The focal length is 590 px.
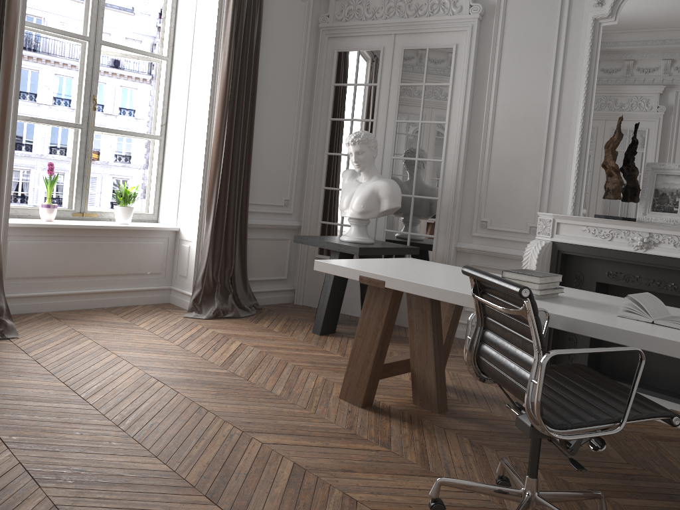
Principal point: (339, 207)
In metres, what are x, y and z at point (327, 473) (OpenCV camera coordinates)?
(-0.05, 1.09, 2.41)

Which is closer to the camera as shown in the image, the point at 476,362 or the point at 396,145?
the point at 476,362

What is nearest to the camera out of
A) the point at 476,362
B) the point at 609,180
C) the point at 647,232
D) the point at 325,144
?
the point at 476,362

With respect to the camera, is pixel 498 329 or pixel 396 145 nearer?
pixel 498 329

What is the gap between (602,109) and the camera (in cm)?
446

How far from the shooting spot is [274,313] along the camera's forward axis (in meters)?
5.31

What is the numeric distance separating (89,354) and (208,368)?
29.2 inches

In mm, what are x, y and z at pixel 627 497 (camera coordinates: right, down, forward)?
(1197, 1210, 2445)

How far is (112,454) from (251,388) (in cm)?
101

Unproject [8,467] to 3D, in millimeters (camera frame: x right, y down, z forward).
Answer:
(-1242, 977, 2203)

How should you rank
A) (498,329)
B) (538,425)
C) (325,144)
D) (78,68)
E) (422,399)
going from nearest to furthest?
(538,425), (498,329), (422,399), (325,144), (78,68)

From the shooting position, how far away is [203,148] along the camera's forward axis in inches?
199

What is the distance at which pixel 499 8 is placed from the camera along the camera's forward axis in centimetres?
496

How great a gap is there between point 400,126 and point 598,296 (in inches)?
107

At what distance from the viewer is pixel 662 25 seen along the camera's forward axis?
4.19 meters

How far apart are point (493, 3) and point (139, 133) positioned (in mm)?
3305

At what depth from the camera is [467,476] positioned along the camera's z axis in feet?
8.19

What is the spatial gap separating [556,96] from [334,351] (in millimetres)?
2671

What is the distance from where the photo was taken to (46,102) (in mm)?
7413

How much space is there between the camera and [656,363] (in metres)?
4.10

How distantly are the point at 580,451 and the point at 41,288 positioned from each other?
153 inches

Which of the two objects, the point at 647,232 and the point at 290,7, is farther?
the point at 290,7

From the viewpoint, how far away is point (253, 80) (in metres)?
5.20
